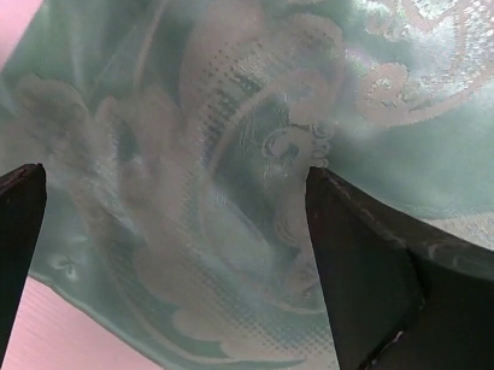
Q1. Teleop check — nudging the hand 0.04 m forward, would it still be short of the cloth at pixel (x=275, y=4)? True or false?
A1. false

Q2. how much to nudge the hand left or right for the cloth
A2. 0.03 m right

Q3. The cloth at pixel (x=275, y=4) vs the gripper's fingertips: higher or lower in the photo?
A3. higher

